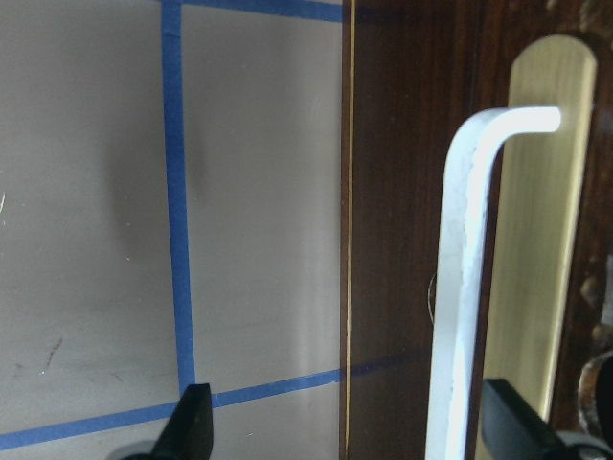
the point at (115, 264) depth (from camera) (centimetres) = 24.7
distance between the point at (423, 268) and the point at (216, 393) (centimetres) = 16.2
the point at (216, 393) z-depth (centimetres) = 28.8
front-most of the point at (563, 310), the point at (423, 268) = point at (563, 310)
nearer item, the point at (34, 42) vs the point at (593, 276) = point at (593, 276)
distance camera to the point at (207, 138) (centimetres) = 25.1
